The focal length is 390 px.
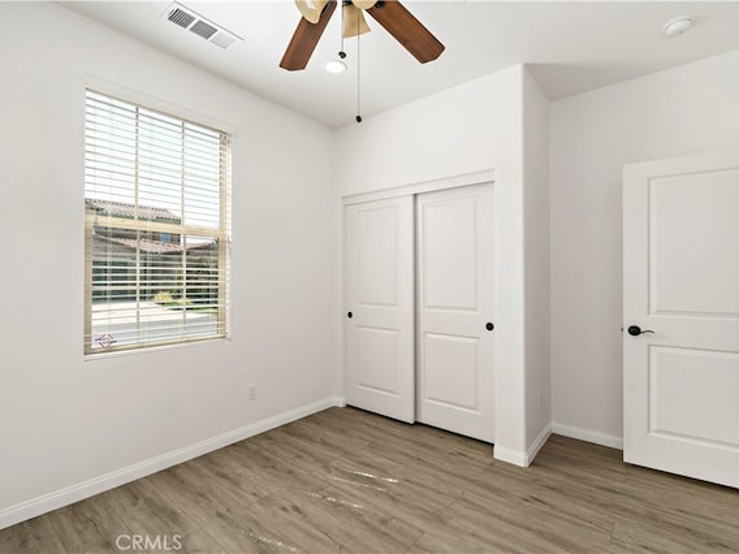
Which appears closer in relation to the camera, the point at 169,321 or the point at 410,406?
the point at 169,321

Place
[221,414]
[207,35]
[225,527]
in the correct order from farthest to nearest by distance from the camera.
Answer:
[221,414] → [207,35] → [225,527]

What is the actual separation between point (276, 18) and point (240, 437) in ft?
9.72

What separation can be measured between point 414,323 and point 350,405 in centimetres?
115

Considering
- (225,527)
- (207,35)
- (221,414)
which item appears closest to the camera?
(225,527)

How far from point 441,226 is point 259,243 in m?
1.55

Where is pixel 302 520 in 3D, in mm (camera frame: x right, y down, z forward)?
(-361, 1320, 2090)

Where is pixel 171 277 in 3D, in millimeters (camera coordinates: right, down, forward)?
(-1401, 5, 2742)

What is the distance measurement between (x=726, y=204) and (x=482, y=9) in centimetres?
193

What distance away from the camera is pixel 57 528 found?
203 centimetres

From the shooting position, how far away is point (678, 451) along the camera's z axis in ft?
8.25

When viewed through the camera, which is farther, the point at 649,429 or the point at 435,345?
the point at 435,345

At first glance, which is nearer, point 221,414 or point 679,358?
point 679,358

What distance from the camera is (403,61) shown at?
8.85 feet

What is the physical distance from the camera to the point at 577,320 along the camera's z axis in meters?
3.16

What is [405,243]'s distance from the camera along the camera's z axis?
11.3 feet

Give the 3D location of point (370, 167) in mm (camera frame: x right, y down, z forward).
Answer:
(9, -1038, 3641)

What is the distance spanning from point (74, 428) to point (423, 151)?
309cm

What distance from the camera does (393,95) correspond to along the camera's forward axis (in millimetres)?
3227

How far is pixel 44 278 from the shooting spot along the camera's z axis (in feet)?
7.11

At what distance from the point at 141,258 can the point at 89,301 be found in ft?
1.31

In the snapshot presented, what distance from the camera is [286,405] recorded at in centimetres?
349

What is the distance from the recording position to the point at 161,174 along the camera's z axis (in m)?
2.69
